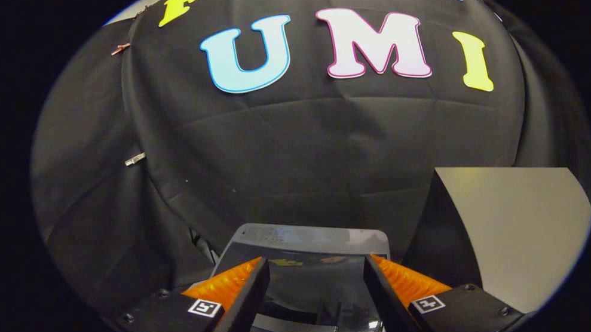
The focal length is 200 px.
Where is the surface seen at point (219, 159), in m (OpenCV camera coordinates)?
(-0.298, -0.035, 0.722)

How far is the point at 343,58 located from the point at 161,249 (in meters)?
1.238

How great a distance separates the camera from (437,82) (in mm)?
475

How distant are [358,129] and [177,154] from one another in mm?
722

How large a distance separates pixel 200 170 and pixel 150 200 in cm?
34.7

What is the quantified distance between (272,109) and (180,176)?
53.9cm

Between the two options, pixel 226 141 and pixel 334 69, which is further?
pixel 226 141

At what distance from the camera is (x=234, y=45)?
1.699ft

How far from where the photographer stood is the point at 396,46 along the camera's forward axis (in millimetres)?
452

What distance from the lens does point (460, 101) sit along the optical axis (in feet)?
1.560

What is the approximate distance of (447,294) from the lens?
0.053 meters

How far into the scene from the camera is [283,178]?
724mm

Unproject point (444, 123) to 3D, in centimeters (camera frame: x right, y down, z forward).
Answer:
(51.5, -18.6, 52.8)

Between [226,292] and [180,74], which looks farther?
[180,74]

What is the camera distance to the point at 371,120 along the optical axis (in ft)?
1.916

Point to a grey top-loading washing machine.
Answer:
[306,239]

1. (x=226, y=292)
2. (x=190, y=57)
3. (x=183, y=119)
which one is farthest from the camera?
(x=183, y=119)

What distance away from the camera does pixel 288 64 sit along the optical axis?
542 mm
